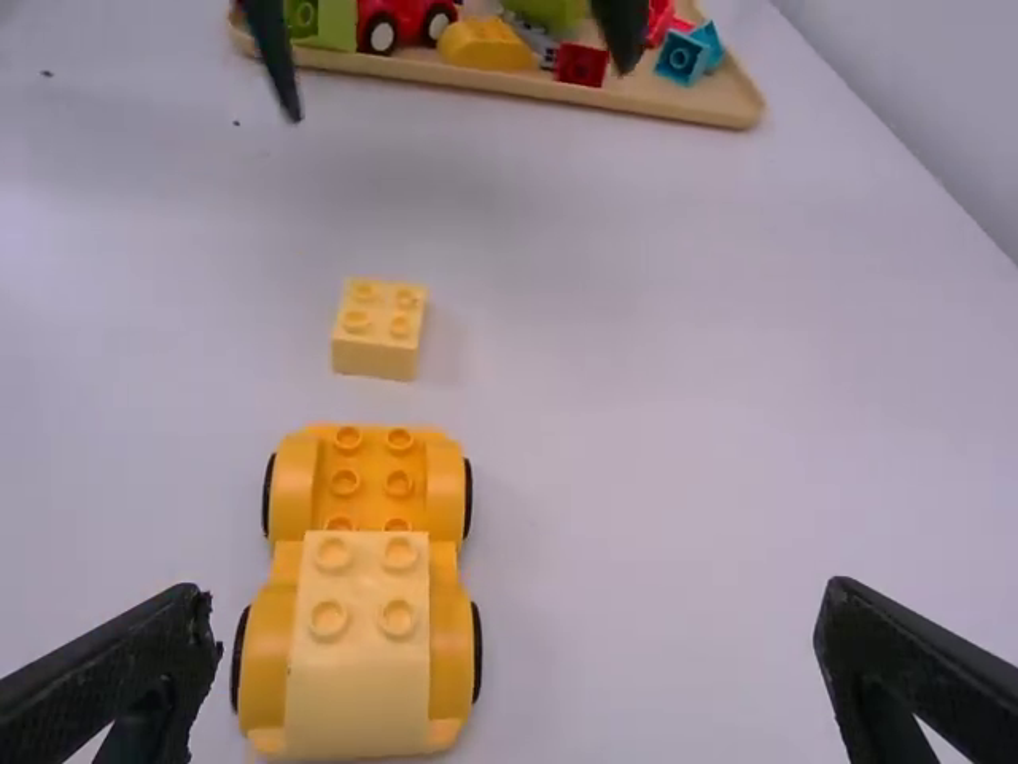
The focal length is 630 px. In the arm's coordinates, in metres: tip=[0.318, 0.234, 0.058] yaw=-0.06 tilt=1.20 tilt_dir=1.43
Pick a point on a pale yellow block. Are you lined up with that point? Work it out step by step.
Pale yellow block: at (358, 654)
Where the gripper would land if lowered straight down: (454, 741)
Error right in the image ≈ -0.025 m
Error up in the image ≈ 0.013 m
Image right, in the arm's axes = (cos(yaw), sin(yaw)) = (cos(-0.06), sin(-0.06)) = (0.998, -0.060)
Image up, in the arm's axes = (-sin(yaw), cos(yaw)) = (0.060, 0.998)
Move = error right × image right + error up × image up = -0.025 × (0.998, -0.060) + 0.013 × (0.060, 0.998) = (-0.024, 0.014) m
Goal = tip + move = (0.318, 0.234) + (-0.024, 0.014) = (0.294, 0.248) m
Distance to move = √((-0.024)² + 0.014²) = 0.028 m
Lined up (within 0.02 m)? 0.028 ≥ 0.02, so no
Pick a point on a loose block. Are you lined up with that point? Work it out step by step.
Loose block: at (379, 328)
Where the gripper would land if lowered straight down: (454, 741)
Error right in the image ≈ -0.037 m
Error up in the image ≈ 0.137 m
Image right, in the arm's axes = (cos(yaw), sin(yaw)) = (cos(-0.06), sin(-0.06)) = (0.998, -0.060)
Image up, in the arm's axes = (-sin(yaw), cos(yaw)) = (0.060, 0.998)
Move = error right × image right + error up × image up = -0.037 × (0.998, -0.060) + 0.137 × (0.060, 0.998) = (-0.029, 0.139) m
Goal = tip + move = (0.318, 0.234) + (-0.029, 0.139) = (0.289, 0.373) m
Distance to move = √((-0.029)² + 0.139²) = 0.142 m
Lined up (within 0.02 m)? 0.142 ≥ 0.02, so no
